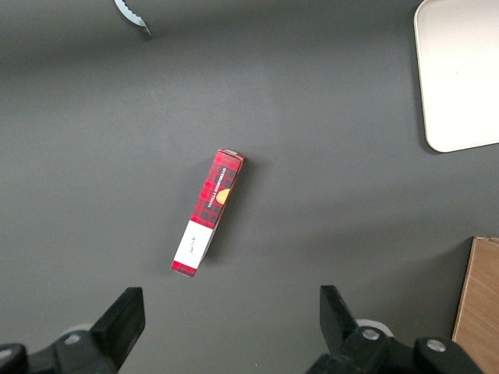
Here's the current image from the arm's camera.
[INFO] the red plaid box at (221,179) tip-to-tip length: 22.1 cm.
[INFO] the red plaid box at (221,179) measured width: 4.3 cm.
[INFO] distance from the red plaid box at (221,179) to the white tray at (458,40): 47.7 cm.
